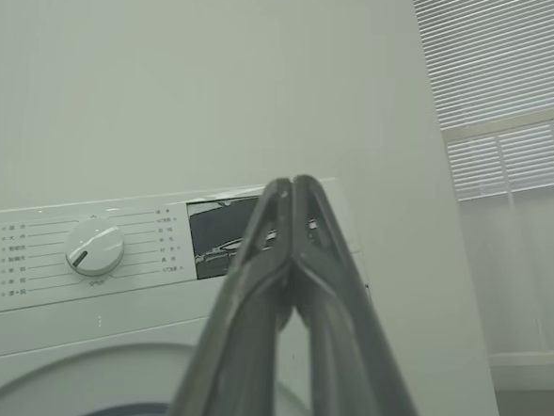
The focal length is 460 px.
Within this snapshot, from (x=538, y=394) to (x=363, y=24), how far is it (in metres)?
1.567

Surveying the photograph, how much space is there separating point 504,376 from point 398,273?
1023 millimetres

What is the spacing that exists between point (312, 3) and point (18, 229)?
102.5cm

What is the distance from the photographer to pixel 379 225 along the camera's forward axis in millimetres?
1240

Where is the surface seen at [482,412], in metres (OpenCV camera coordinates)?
(0.556, 0.554, 1.271)

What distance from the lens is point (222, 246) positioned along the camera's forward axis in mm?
523

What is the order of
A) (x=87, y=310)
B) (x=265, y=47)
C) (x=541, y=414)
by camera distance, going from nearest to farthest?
1. (x=87, y=310)
2. (x=265, y=47)
3. (x=541, y=414)

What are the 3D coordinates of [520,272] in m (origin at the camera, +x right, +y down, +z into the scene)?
(0.996, 0.264, 1.866)

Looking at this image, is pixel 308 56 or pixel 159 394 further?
pixel 308 56

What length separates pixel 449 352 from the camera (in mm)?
1263

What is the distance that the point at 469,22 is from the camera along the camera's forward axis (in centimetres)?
191.6

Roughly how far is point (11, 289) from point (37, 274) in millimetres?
25

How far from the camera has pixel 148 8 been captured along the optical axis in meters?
1.044

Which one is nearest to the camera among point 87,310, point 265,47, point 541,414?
point 87,310

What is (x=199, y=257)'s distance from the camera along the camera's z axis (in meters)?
0.514

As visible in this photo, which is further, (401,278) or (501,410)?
(501,410)

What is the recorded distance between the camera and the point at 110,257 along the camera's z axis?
479mm

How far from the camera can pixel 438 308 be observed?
1.269m

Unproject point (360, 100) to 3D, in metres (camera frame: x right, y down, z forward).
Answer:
(0.231, -0.300, 1.250)

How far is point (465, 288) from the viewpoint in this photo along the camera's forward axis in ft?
4.264

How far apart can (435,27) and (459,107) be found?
0.380 meters

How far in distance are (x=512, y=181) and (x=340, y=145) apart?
105.9cm

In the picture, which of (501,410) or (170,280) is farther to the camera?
(501,410)
